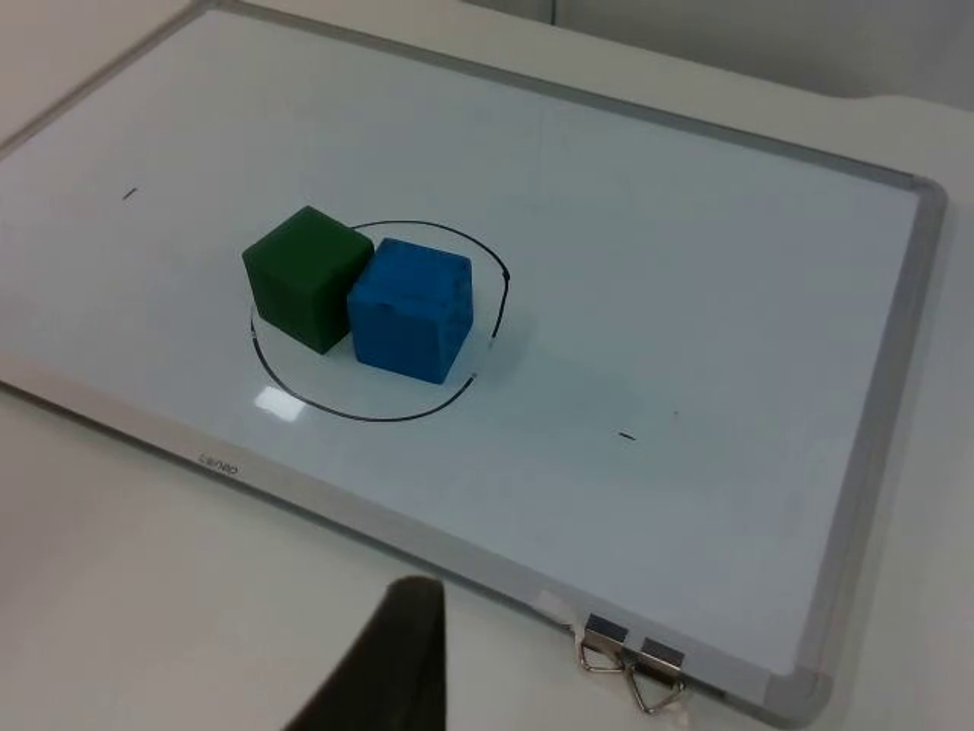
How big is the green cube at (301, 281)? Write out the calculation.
Actual size ~ 6.5 cm
Edge pixels: (277, 326), (335, 221)
Size in the image = sqrt((335 - 277)**2 + (326 - 221)**2) = 120 px
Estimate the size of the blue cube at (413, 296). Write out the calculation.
Actual size ~ 6.6 cm
Edge pixels: (393, 370), (427, 248)
Size in the image = sqrt((427 - 393)**2 + (370 - 248)**2) = 127 px
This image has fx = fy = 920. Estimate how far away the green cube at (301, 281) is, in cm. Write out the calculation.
Distance = focal length * actual size / size in the image = 920 * 6.5 / 120 = 49.8 cm
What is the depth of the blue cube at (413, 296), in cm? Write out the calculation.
Distance = focal length * actual size / size in the image = 920 * 6.6 / 127 = 47.8 cm
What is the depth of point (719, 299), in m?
0.53
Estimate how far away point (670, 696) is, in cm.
38.6
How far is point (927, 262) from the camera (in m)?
0.55
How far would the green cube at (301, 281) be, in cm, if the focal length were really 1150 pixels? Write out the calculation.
Distance = focal length * actual size / size in the image = 1150 * 6.5 / 120 = 62.3 cm
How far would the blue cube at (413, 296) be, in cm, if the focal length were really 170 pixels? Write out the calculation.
Distance = focal length * actual size / size in the image = 170 * 6.6 / 127 = 8.8 cm
